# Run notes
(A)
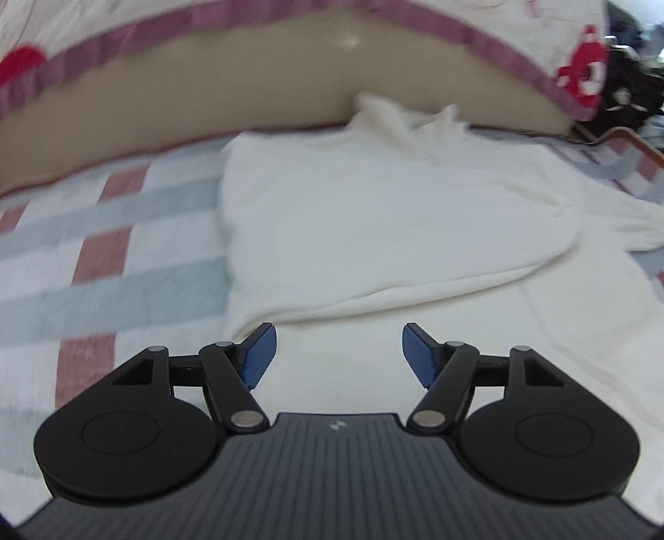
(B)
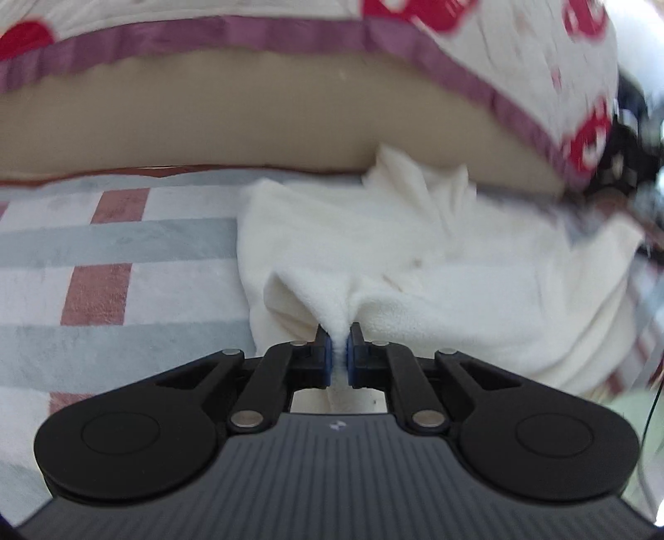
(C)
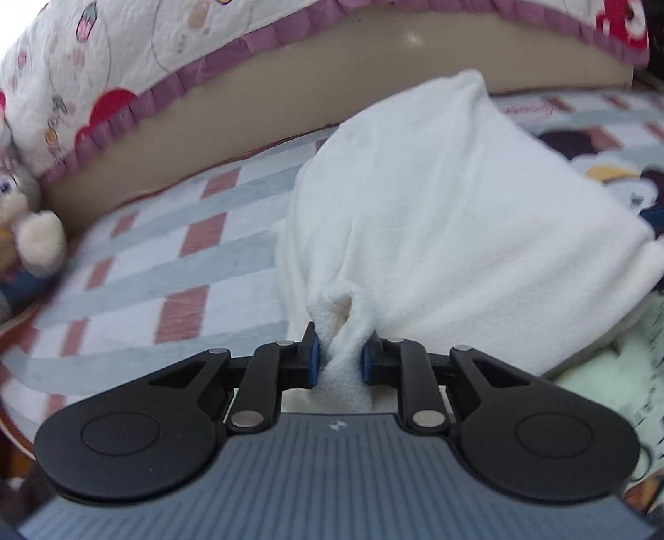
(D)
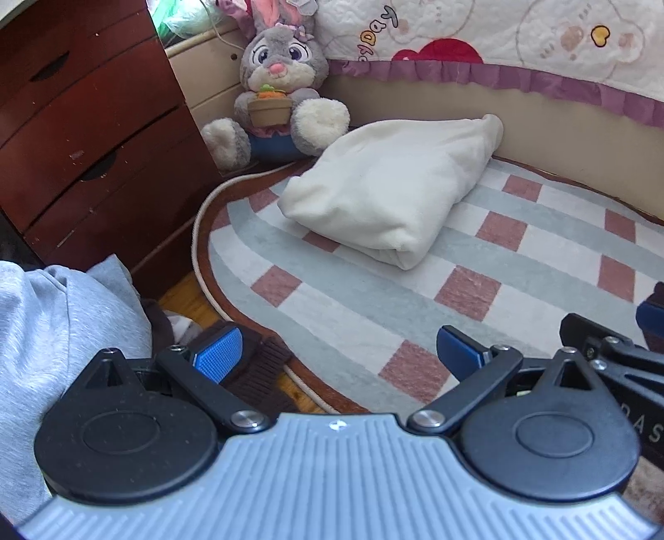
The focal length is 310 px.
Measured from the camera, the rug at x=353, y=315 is 38 cm away.
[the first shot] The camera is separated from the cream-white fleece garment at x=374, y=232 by 29 cm.
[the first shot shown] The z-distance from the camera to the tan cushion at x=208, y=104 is 38 cm.
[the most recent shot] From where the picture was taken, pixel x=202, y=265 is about 45 cm away.
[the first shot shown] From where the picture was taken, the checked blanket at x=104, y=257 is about 26 cm away.
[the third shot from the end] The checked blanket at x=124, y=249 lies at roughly 28 cm from the camera.
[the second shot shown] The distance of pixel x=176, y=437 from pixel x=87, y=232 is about 35 cm.
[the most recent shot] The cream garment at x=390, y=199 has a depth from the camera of 41 cm.
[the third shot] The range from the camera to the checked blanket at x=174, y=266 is 32 cm.
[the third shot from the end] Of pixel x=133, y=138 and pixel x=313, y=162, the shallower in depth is pixel x=133, y=138.
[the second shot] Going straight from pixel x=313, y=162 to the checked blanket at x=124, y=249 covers 29 cm.
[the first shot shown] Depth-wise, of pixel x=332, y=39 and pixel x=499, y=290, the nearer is pixel x=499, y=290.
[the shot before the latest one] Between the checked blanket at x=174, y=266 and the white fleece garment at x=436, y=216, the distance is 29 cm.
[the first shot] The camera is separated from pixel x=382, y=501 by 4 cm.
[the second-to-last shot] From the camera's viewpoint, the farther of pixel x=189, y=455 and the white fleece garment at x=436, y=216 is the white fleece garment at x=436, y=216.
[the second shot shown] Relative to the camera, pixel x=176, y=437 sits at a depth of 5 cm.
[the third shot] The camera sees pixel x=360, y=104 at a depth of 49 cm.
